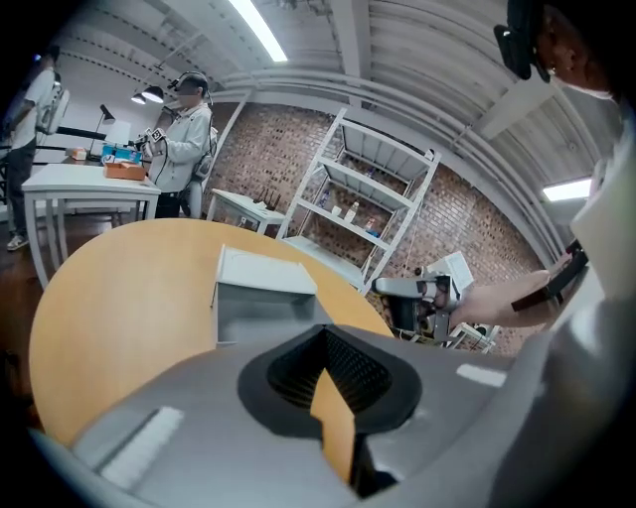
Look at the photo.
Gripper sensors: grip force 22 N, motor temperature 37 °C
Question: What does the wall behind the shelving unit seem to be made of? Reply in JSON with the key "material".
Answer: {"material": "brick"}

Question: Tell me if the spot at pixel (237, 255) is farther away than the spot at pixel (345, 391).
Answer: Yes.

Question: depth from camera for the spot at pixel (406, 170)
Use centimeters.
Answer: Approximately 143.8 cm.

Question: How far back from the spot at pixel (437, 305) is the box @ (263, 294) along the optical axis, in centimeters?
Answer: Depth difference is 15.1 cm.

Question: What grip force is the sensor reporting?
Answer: 22 N

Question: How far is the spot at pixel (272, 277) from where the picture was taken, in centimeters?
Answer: 36.4 cm from the camera.

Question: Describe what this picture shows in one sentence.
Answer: A wide-angle view from a gripper shows an open white box on a round wooden-topped table, with people, white tables and a white shelving unit in the room behind it.

